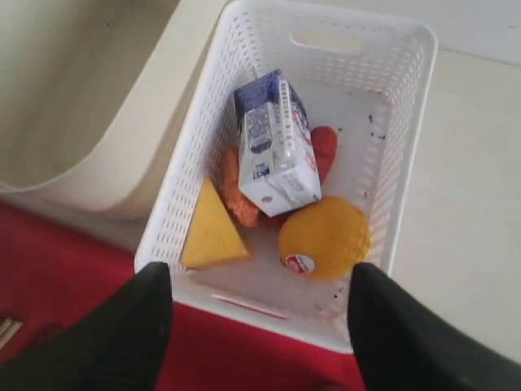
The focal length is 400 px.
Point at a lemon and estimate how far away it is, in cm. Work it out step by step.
Pixel: (324, 239)
Endpoints: (283, 263), (366, 218)
Span in the image = sqrt((366 - 283)^2 + (263 - 218)^2) = 94 px
Actual span: about 6.4 cm
Distance = focal length * actual span / span in the image = 400 * 6.4 / 94 = 27.2 cm
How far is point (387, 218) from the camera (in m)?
0.241
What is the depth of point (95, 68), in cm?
38.3
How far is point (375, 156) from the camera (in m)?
0.326
